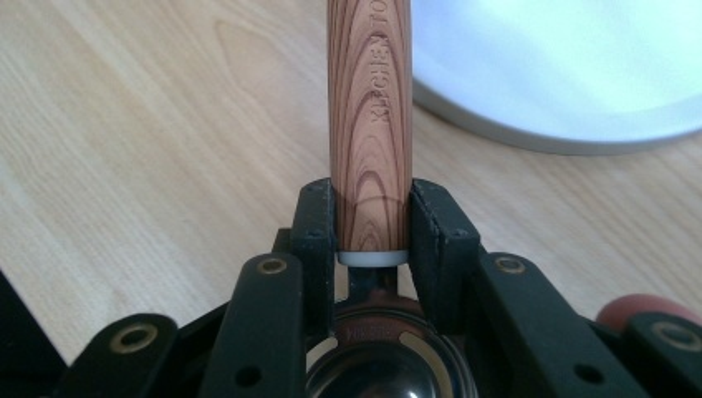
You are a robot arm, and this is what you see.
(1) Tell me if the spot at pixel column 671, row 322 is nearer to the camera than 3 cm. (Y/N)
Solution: N.
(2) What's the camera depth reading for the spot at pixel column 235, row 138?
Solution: That's 14.3 cm.
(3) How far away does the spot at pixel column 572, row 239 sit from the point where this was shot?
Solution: The depth is 13.0 cm.
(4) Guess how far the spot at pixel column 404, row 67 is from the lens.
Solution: It's roughly 8.9 cm from the lens.
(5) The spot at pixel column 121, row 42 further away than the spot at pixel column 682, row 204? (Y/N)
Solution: Y.
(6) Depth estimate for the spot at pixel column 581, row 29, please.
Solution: It's 13.5 cm away.
